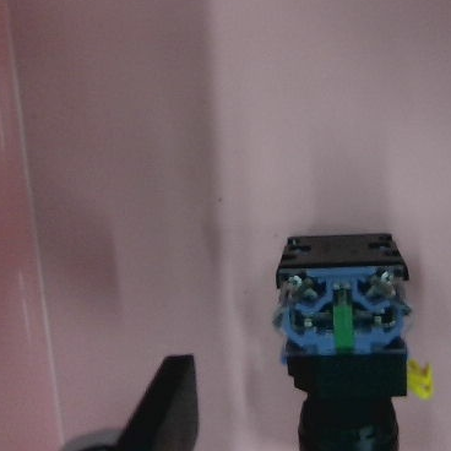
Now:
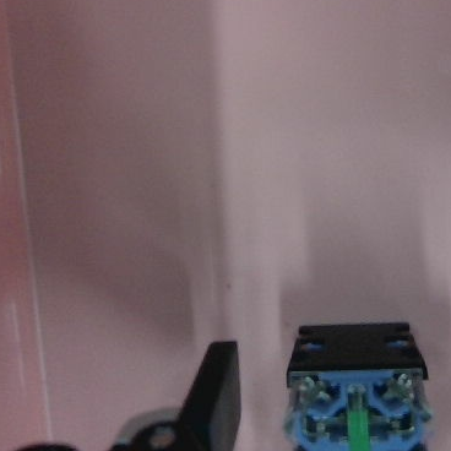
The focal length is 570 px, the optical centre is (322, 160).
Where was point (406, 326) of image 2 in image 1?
[388, 236]
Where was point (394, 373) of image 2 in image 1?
[376, 270]
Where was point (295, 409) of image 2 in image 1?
[284, 305]
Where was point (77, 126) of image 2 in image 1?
[73, 41]
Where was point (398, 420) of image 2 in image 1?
[381, 315]
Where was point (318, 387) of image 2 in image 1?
[305, 285]
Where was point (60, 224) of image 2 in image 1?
[57, 138]
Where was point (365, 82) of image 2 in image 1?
[354, 1]
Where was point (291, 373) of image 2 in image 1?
[280, 271]
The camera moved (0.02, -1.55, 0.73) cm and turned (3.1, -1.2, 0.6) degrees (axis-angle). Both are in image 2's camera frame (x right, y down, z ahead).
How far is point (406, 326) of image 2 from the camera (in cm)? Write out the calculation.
In image 1: (388, 236)
Lens distortion: small
Corrected for the turn = (388, 236) rotated by (-3.1, 1.2, -0.6) degrees = (402, 267)
Disparity in y = 267 - 326 = -59 px
Pixels from centre = 267 - 160 = 107 px
Depth = (focal length × move down - pixels from centre × move ahead) / disparity = (570 × (-1.55) - 107 × 0.73) / (-59) = (-883.5 - 78.11) / (-59) = -961.61 / (-59) = 16.3 cm
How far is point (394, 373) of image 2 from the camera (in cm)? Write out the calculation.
In image 1: (376, 270)
Lens distortion: small
Corrected for the turn = (376, 270) rotated by (-3.1, 1.2, -0.6) degrees = (390, 302)
Disparity in y = 302 - 373 = -71 px
Pixels from centre = 302 - 160 = 142 px
Depth = (focal length × move down - pixels from centre × move ahead) / disparity = (570 × (-1.55) - 142 × 0.73) / (-71) = (-883.5 - 103.66) / (-71) = -987.16 / (-71) = 13.9 cm
